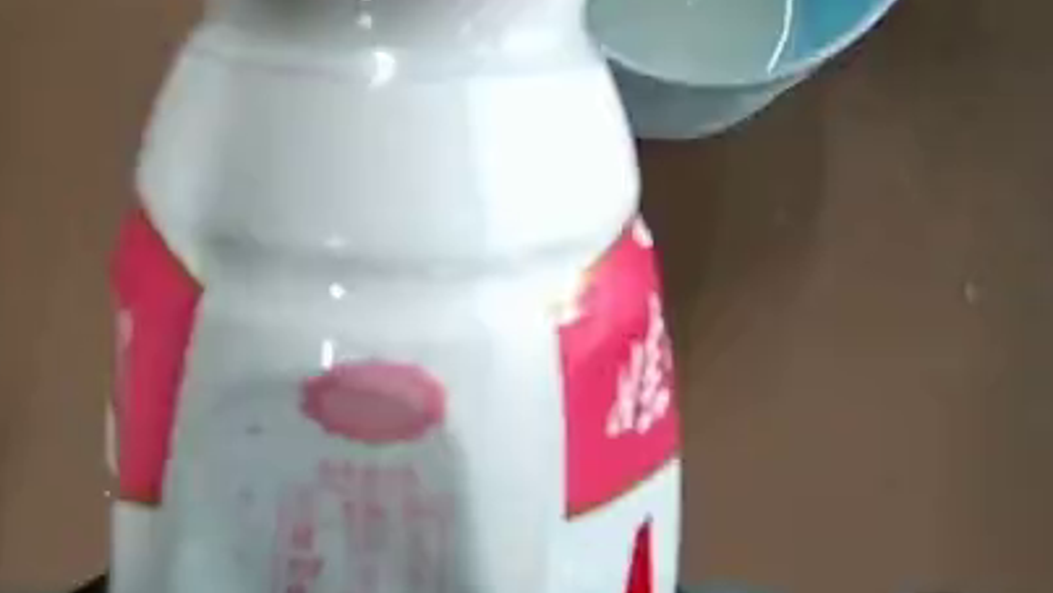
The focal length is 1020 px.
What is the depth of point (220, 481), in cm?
7.9
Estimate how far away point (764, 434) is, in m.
0.238
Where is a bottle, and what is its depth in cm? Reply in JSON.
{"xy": [390, 327], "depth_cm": 7.6}
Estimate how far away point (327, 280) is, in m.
0.076
